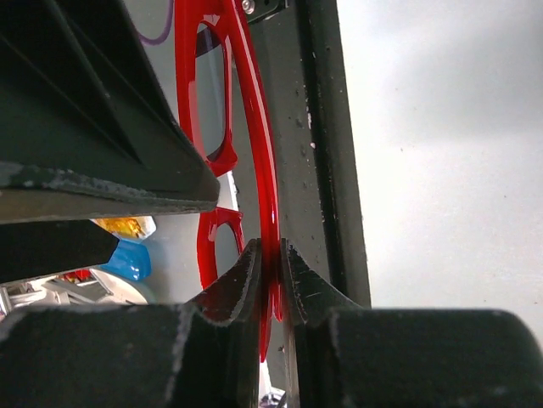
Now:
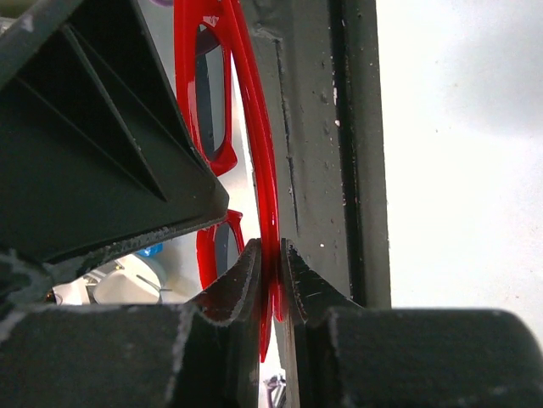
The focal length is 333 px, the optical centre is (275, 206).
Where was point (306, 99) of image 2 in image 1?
[283, 124]
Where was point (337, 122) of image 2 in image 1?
[312, 145]
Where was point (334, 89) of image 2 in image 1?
[308, 114]
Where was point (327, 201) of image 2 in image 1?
[307, 219]
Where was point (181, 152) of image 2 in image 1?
moved
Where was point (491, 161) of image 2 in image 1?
[451, 175]
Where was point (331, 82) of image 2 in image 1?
[305, 108]
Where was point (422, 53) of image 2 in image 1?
[384, 81]
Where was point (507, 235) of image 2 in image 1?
[471, 243]
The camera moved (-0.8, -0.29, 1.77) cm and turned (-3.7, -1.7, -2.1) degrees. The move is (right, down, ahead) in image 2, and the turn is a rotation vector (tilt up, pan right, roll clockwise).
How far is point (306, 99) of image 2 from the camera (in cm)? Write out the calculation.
Same point in image 1: (283, 124)
Lens distortion: small
Corrected for the turn = (283, 124) rotated by (3.7, 1.7, 2.1) degrees = (297, 101)
Parallax in x = 297 - 306 = -9 px, too small to triangulate
Depth ≈ 32.5 cm
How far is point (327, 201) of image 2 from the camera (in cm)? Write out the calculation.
Same point in image 1: (307, 219)
Lens distortion: small
Corrected for the turn = (307, 219) rotated by (3.7, 1.7, 2.1) degrees = (317, 199)
Parallax in x = 317 - 327 = -10 px
Pixels from centre = 317 - 275 = 42 px
Depth = (focal length · move right - pixels from centre · move ahead) / parallax = (333 · (-0.8) - 42 · 1.77) / (-10) = (-266.4 - 74.34) / (-10) = -340.74 / (-10) = 34.1 cm
